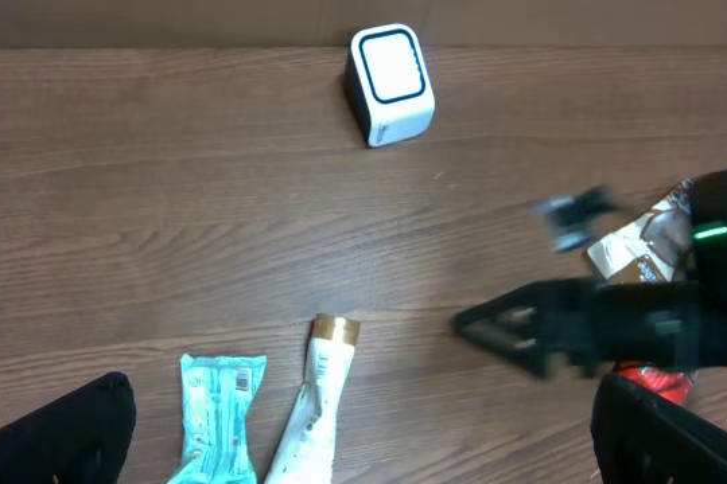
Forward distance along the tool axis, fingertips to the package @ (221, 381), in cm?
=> 26.2 centimetres along the approach axis.
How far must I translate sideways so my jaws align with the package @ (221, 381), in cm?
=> Best guess: 13.6 centimetres to the left.
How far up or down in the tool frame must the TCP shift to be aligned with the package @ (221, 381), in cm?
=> The gripper should go 24.6 centimetres down.
